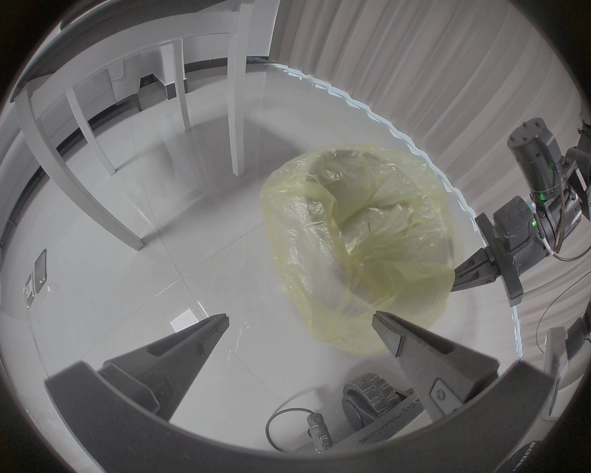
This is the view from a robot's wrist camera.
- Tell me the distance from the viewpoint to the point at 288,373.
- 265 millimeters
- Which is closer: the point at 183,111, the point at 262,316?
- The point at 262,316
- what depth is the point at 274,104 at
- 693 millimeters
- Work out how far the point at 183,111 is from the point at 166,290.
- 599 millimeters
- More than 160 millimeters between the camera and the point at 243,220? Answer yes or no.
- Yes
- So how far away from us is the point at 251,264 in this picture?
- 341 millimeters
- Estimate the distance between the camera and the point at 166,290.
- 271 millimeters
